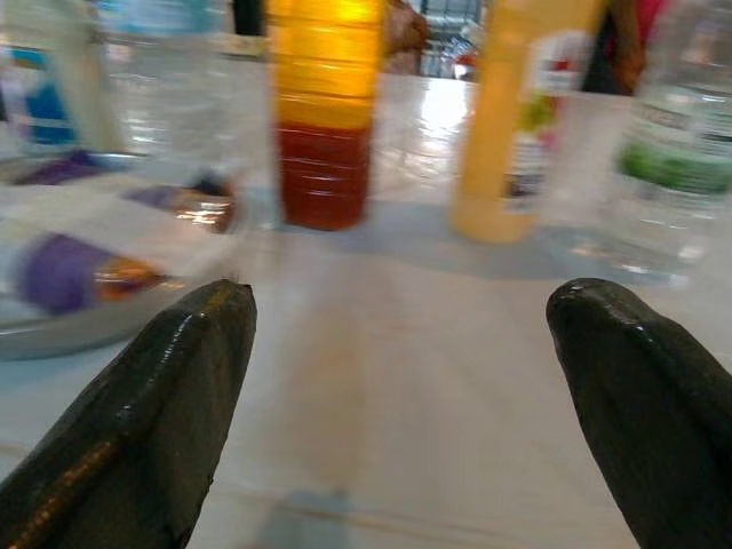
(1) Check if point [658, 470] is closer to camera than point [116, 201].
Solution: yes
(2) Calculate the distance from point [29, 273] to point [645, 213]. In inches, please.
Solution: ~11.4 in
(3) Give me the range from the camera to point [645, 213]. In inches, please.
Solution: 9.8 in or so.
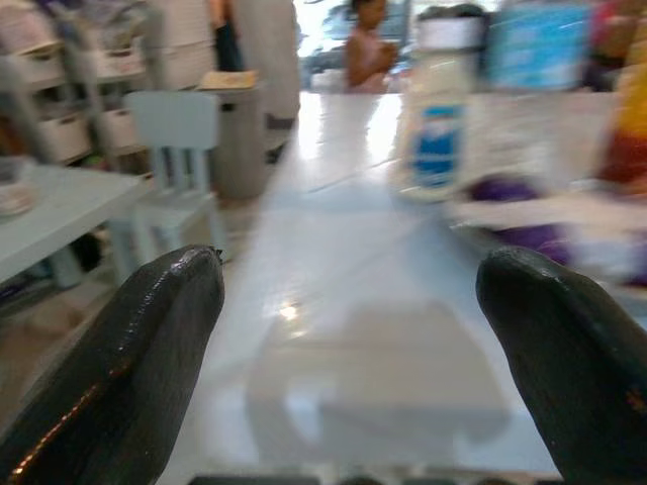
(4) Check if point [603, 275] is closer to camera than point [215, 391].
Solution: no
(5) Calculate the distance from point [504, 23] to point [215, 391]. In inches, please.
Solution: ~12.7 in
(6) Give me the range from the camera to point [177, 364]. In inches, please.
Solution: 2.9 in or so.
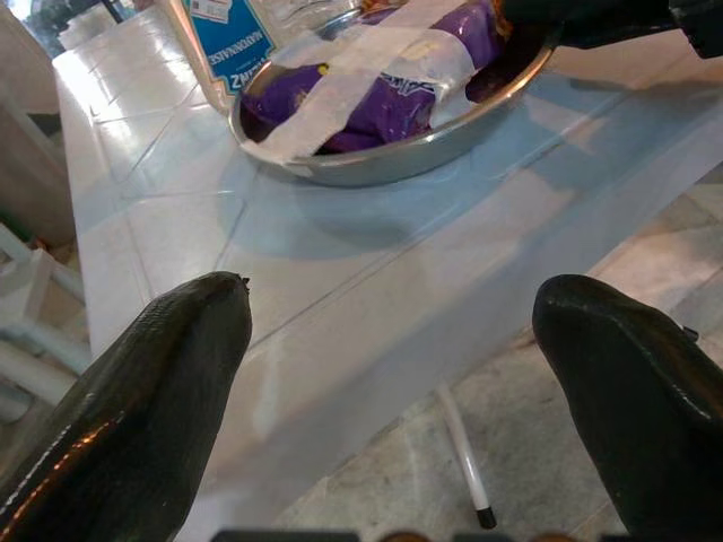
(7) Check if point [272, 277] is closer to camera than point [27, 377].
Solution: yes
(8) Calculate the distance from point [437, 29] to point [573, 97]. In inches, please.
Solution: ~2.8 in
(9) Give me the range from the camera to point [437, 29]. In inches, please.
Solution: 8.5 in or so.
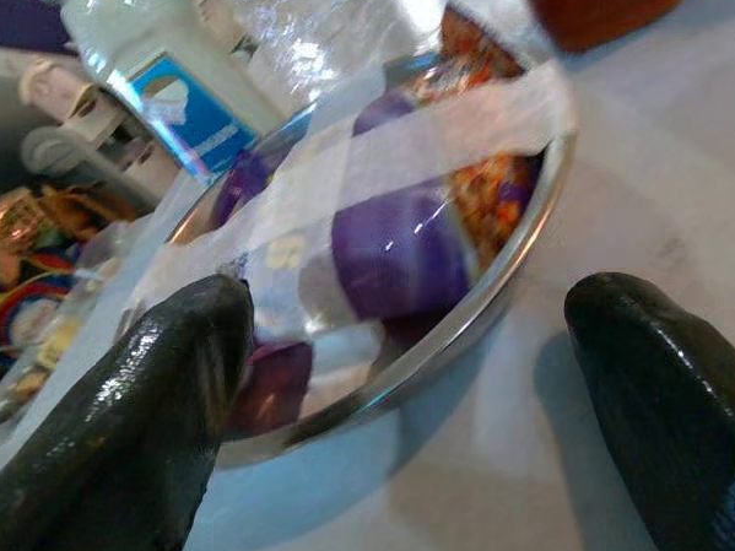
(10) Check if point [547, 482] is closer to camera than point [701, 0].
Solution: yes
(11) Calculate the distance from point [378, 303] to point [701, 0]. In inches, please.
Solution: ~5.5 in
(12) Give me the range from the camera to point [616, 22]. In inches, please.
Solution: 6.3 in or so.
